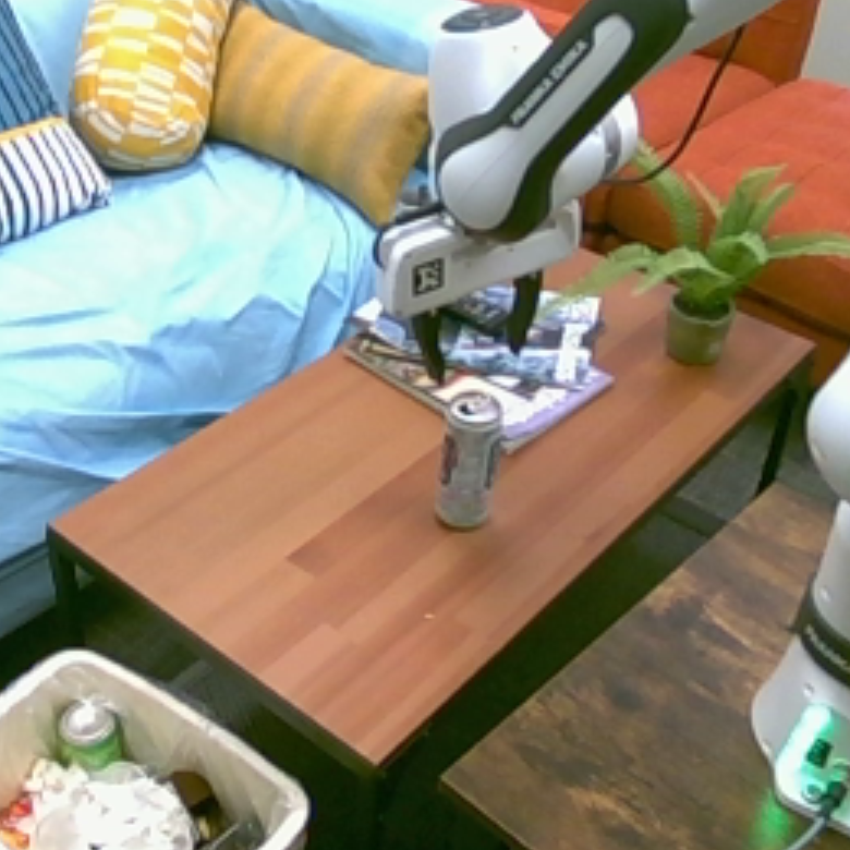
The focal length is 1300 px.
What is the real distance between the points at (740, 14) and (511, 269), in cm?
38.1
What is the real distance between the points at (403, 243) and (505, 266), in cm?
11.3
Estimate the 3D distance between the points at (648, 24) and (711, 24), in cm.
4.1
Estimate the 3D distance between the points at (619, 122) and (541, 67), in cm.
14.0
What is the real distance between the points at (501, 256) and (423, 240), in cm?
9.0
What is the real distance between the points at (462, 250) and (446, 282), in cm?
3.2
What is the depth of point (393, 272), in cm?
111.3
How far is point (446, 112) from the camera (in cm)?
104.9
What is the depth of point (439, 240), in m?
1.115
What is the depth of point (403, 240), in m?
1.110
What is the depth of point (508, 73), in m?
1.016
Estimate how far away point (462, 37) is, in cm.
101.1
